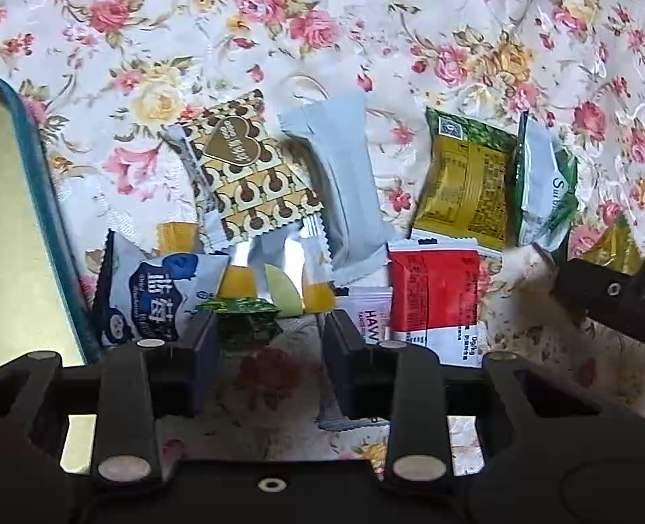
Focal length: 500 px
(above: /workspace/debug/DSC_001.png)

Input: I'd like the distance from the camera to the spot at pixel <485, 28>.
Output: 260 mm from the camera.
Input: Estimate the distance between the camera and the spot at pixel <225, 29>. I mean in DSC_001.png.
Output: Maybe 234 mm.
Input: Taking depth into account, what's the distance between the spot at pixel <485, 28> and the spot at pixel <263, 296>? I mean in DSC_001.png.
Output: approx 199 mm
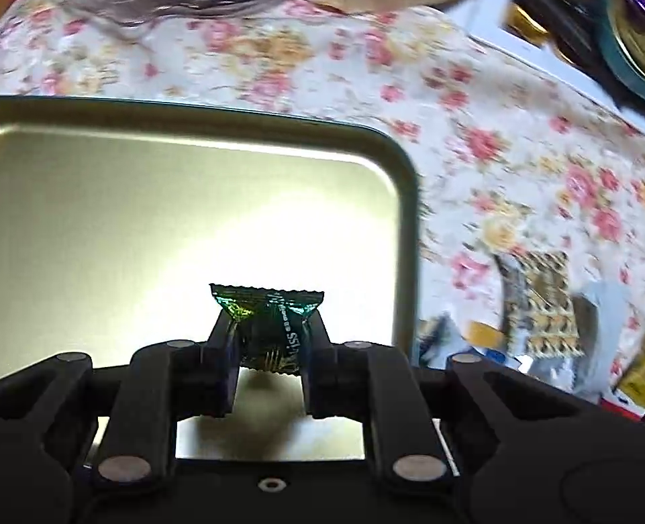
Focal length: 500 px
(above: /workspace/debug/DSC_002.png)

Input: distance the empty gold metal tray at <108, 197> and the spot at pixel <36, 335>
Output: My estimate is 99 mm.
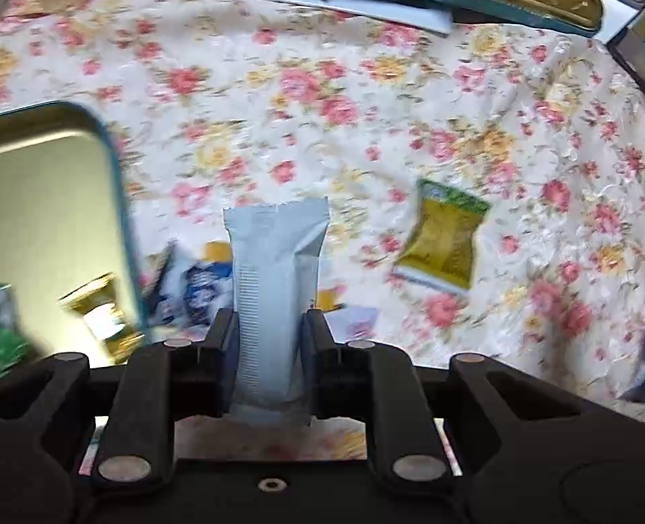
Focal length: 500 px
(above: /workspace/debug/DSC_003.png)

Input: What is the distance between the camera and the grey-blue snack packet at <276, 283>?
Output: It's 152 mm away.
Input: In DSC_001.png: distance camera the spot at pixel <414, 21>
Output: About 256 mm.
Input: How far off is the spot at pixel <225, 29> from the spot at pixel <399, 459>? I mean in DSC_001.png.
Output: Estimated: 230 mm.
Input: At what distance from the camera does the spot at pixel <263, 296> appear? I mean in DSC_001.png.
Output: I'd say 212 mm.
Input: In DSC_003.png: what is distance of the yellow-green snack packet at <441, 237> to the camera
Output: The camera is 310 mm from the yellow-green snack packet at <441, 237>.
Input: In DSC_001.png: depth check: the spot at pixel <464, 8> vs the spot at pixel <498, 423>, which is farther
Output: The spot at pixel <464, 8> is further.
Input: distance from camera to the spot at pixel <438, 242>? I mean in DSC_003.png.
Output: I'd estimate 310 mm.
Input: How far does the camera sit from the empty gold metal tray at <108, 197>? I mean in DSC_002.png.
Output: About 292 mm from the camera.
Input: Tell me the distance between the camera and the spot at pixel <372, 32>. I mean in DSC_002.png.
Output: Maybe 304 mm.
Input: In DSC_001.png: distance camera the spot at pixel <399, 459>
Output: 68 mm.
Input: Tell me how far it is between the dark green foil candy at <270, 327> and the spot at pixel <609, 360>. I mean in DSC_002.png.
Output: About 236 mm, straight-line.
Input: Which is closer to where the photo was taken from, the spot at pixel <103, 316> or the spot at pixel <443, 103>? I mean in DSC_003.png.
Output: That's the spot at pixel <103, 316>.
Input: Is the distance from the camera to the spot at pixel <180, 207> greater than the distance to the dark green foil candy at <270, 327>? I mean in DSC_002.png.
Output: yes
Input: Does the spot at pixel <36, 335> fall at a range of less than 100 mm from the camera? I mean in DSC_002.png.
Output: no
